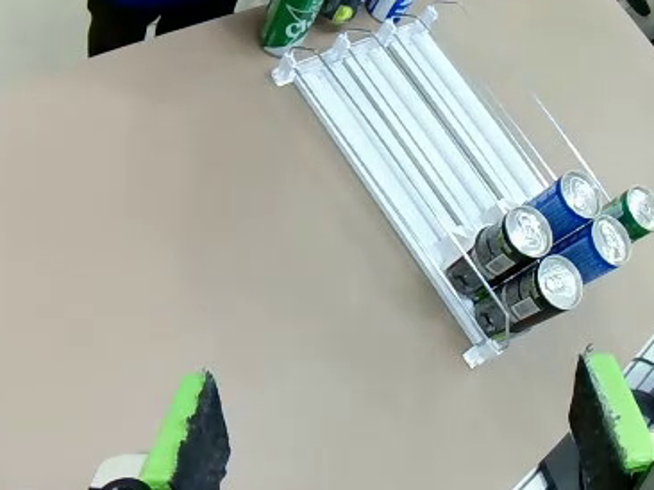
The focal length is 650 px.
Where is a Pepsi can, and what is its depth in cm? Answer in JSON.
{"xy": [570, 202], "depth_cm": 58.8}
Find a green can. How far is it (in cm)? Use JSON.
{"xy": [638, 208], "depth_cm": 62.4}
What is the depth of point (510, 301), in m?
0.596
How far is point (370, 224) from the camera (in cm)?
66.0
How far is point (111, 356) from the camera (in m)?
0.508
